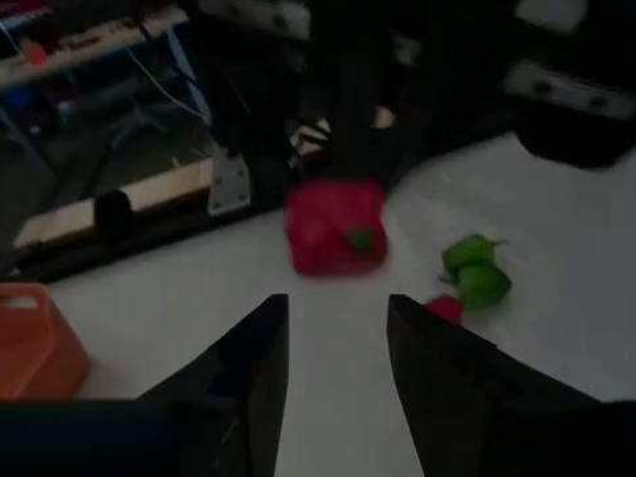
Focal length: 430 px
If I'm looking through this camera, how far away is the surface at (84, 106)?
313.0 cm
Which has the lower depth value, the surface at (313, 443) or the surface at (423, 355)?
the surface at (423, 355)
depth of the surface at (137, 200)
55.8 cm
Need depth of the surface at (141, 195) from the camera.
56.8 cm
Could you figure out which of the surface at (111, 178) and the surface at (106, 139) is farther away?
the surface at (106, 139)
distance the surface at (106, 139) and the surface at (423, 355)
343.0 cm
